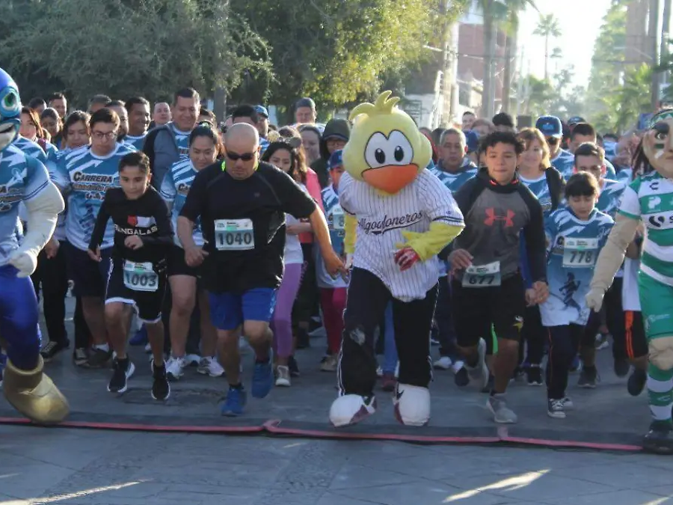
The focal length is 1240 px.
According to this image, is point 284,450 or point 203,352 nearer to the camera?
point 284,450

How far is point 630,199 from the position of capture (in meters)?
7.42

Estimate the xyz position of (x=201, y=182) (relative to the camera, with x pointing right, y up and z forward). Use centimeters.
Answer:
(-86, 45, 788)

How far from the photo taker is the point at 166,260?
8661 millimetres

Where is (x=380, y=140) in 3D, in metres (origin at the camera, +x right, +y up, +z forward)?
(0.26, 0.66, 7.32)

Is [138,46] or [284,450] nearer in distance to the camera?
[284,450]

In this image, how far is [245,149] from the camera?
7745mm

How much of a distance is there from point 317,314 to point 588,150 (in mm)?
3660

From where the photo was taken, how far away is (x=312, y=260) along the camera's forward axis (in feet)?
34.0

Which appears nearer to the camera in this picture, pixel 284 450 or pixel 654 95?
pixel 284 450

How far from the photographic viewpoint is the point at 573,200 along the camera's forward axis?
29.3 feet

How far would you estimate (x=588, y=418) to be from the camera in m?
8.41

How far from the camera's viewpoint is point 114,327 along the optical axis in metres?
8.67

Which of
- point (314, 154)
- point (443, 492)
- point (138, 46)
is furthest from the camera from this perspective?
point (138, 46)

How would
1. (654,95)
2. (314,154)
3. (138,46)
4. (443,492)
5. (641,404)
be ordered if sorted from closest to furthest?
(443,492), (641,404), (314,154), (138,46), (654,95)

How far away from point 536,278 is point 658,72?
96.9 ft

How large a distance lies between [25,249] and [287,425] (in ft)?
6.21

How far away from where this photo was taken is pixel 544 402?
893 cm

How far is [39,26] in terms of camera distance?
80.0 ft

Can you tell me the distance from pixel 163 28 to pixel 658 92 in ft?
66.1

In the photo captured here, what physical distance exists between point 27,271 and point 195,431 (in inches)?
54.6

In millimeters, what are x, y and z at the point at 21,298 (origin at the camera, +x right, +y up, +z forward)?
(-1869, -270, 7350)

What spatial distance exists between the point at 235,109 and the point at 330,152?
948 millimetres
